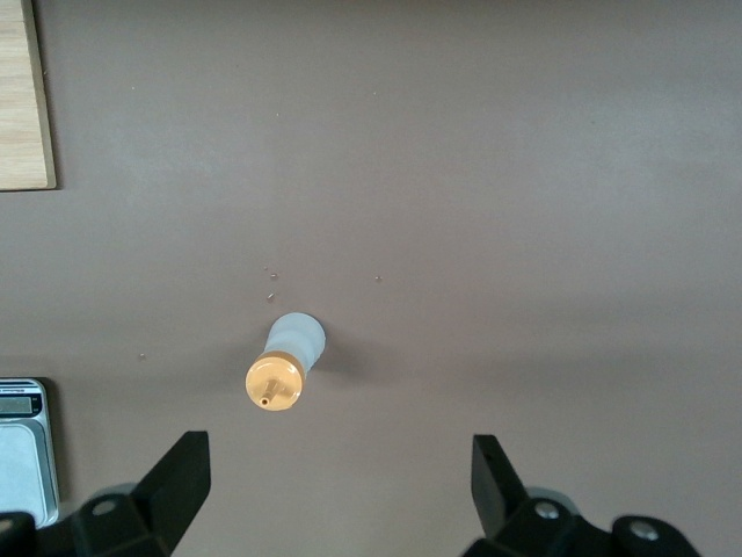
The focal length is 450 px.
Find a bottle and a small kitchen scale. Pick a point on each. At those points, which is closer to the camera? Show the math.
Bottle: at (276, 376), depth ≈ 41.0 cm
Small kitchen scale: at (29, 490), depth ≈ 57.3 cm
Depths: 41.0 < 57.3
Closer: bottle
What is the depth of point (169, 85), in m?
0.533
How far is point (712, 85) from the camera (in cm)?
52.5
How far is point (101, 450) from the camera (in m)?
0.603
